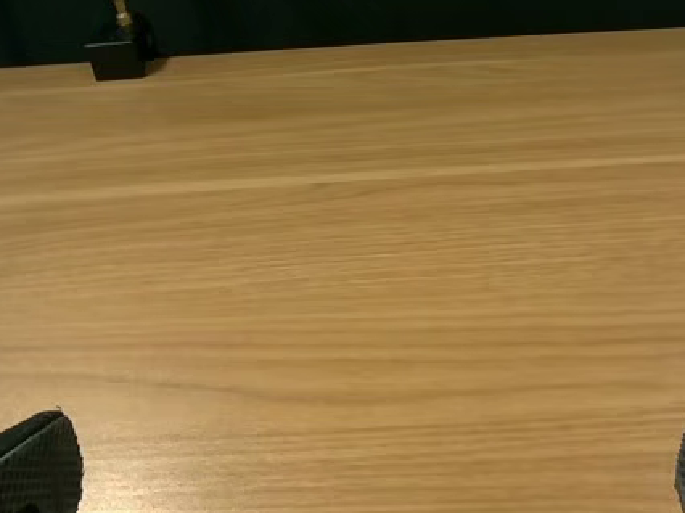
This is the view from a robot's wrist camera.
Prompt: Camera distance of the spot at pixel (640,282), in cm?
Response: 31.6 cm

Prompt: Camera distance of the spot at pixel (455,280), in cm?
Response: 33.0 cm

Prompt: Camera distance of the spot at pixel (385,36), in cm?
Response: 69.3 cm

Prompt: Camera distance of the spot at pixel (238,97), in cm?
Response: 52.2 cm

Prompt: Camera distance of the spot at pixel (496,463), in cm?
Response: 24.8 cm

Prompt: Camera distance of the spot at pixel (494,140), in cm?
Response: 43.5 cm

